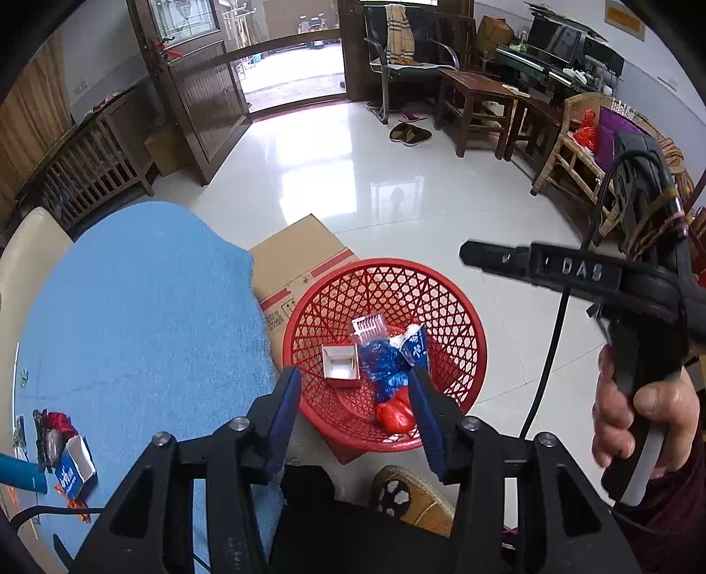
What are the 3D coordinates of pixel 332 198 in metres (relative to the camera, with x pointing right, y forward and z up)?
(-0.097, 1.245, 0.509)

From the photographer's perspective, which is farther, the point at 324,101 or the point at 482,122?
the point at 324,101

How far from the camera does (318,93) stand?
200.4 cm

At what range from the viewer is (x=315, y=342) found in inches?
14.28

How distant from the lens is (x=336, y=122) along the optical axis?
1698 mm

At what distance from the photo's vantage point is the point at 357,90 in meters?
1.852

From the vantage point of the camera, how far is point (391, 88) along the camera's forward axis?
1.741 m

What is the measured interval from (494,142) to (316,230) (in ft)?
5.729

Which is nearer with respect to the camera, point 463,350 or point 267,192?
point 463,350

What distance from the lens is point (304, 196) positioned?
4.177 ft

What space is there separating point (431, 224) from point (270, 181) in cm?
91.4

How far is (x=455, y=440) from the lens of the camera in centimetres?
7.3

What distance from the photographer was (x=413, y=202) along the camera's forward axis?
1189 mm

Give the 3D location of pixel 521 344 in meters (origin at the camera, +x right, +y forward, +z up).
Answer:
(0.603, 0.824, -0.146)

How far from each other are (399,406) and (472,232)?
1005mm

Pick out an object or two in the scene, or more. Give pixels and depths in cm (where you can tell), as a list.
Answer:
- small white open box (340,367): 34.5 cm
- teal tube (22,475)
- crinkled blue wrapper (382,360): 35.0 cm
- red mesh basket (468,309)
- dark red wrapper (55,426)
- red plastic bag (395,413): 30.0 cm

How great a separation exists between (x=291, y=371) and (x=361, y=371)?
259mm

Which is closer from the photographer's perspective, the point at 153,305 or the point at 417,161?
the point at 153,305
